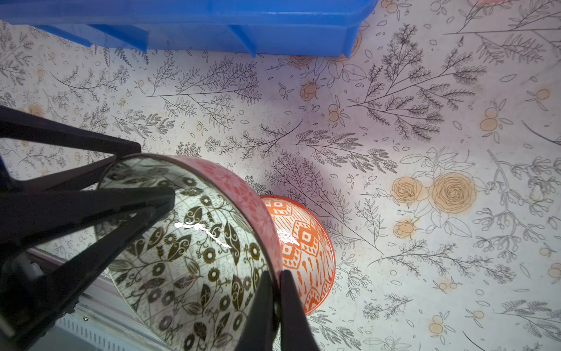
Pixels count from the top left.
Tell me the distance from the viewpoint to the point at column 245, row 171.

Approximately 250 millimeters.

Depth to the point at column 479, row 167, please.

Estimated at 188 millimeters.

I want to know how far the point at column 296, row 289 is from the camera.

It's roughly 80 millimeters from the lens.

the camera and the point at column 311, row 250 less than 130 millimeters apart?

No

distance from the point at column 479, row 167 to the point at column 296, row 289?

It comes to 220 millimeters.

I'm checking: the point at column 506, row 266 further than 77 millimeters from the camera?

Yes

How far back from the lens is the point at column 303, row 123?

Around 225 millimeters.

